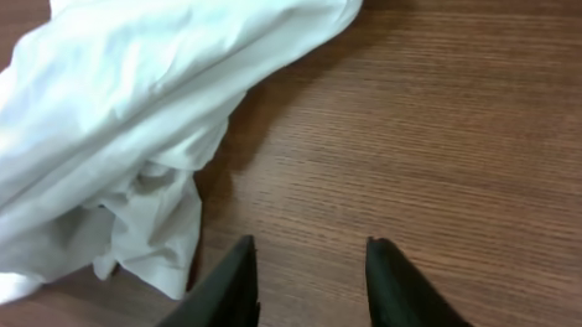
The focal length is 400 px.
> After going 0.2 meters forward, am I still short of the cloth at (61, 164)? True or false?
false
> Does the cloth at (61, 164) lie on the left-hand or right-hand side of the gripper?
left
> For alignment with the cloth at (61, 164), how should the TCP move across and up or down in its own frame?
0.155 meters to the left, then 0.058 meters down
